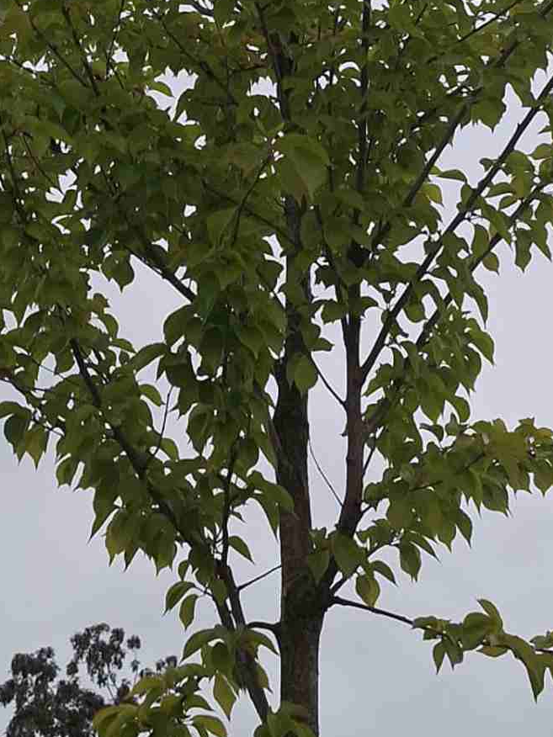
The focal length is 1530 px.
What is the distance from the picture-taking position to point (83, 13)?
12.7 ft

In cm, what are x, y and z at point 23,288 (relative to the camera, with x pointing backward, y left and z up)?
(-359, 60, 19)

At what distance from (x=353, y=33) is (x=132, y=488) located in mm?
1294

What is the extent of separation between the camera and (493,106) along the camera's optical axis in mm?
3911

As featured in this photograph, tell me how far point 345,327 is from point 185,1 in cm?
97

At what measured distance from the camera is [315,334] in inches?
151

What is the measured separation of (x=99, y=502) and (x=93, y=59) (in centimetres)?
123

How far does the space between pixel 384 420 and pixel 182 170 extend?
2.65 feet

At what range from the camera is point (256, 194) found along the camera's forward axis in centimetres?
343

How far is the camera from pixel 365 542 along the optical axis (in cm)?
364

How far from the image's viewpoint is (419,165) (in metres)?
3.93

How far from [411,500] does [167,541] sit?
58 centimetres

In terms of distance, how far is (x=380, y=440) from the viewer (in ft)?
12.8

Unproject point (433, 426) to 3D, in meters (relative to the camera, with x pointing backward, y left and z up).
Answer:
(-3.93, -0.40, -0.15)

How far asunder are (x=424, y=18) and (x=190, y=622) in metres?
1.65

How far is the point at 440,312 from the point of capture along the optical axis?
3.99 m

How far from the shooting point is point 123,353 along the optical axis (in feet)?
13.2

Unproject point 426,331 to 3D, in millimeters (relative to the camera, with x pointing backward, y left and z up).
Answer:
(-3991, -389, 95)
